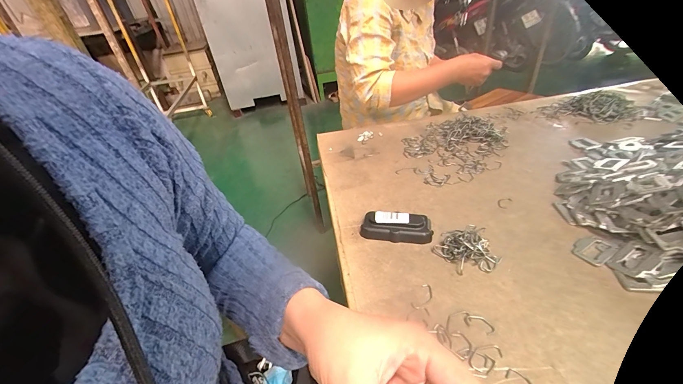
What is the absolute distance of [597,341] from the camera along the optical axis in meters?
0.31

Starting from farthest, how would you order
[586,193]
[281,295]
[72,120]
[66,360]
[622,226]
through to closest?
[586,193], [622,226], [281,295], [72,120], [66,360]

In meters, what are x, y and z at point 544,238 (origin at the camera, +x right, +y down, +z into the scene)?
(0.302, 0.069, 0.427)

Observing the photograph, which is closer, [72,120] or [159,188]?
[72,120]

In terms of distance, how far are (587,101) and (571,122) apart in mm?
97

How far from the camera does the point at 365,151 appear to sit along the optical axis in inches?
27.23

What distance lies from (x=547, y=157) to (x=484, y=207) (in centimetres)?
23.1

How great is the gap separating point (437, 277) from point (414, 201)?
6.63 inches

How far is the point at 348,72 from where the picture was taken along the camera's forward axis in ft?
2.73

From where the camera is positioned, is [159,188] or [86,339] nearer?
[86,339]

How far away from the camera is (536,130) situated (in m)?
0.74

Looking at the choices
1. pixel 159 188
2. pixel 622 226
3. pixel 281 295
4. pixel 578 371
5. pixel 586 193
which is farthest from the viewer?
pixel 586 193

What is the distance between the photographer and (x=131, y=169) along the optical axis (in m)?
0.17

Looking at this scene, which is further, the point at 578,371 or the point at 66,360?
the point at 578,371

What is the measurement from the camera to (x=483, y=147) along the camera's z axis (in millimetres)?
657

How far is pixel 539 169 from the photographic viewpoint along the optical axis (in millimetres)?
568

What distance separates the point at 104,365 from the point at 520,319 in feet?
1.24

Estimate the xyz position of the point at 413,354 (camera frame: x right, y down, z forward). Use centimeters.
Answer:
(4.2, 9.5, 16.8)

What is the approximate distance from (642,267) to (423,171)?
13.54 inches

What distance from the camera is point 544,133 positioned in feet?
2.36

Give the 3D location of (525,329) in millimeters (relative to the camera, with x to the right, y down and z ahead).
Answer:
(206, 155, 322)

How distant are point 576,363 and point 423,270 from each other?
17.6 cm

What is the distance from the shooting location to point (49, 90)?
0.15 meters
